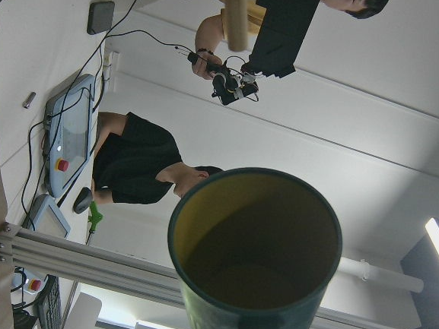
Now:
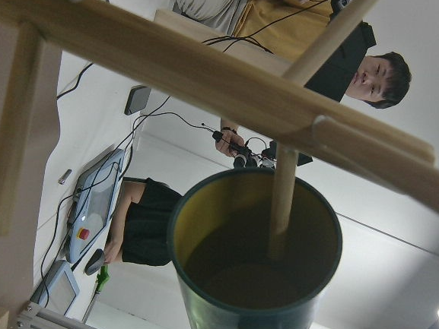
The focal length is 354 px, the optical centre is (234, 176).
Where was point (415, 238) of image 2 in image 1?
[402, 158]
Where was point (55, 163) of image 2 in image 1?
[14, 84]
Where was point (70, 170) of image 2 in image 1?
[34, 93]
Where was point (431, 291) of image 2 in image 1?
[419, 207]
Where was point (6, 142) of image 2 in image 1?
out of view
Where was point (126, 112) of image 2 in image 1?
[89, 31]
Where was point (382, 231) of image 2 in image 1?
[370, 153]
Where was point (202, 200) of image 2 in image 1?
moved
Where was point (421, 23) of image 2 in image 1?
out of view
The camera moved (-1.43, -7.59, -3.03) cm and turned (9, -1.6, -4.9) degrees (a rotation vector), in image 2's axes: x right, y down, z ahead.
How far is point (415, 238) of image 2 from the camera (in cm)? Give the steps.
Same point in image 1: (402, 158)
Lens distortion: small
Corrected for the turn = (402, 158) rotated by (-9, 1.6, 4.9) degrees = (414, 229)
Disparity in y = 229 - 238 = -9 px, too small to triangulate
Depth ≈ 265.3 cm
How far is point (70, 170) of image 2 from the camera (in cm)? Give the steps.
Same point in image 1: (34, 93)
Lens distortion: small
Corrected for the turn = (34, 93) rotated by (-9, 1.6, 4.9) degrees = (57, 135)
Disparity in y = 135 - 170 = -35 px
Pixels from centre = 135 - 176 = -41 px
Depth = (focal length × move down - pixels from centre × move ahead) / disparity = (354 × (-7.59) - (-41) × (-3.03)) / (-35) = (-2686.86 - 124.23) / (-35) = -2811.09 / (-35) = 80.3 cm
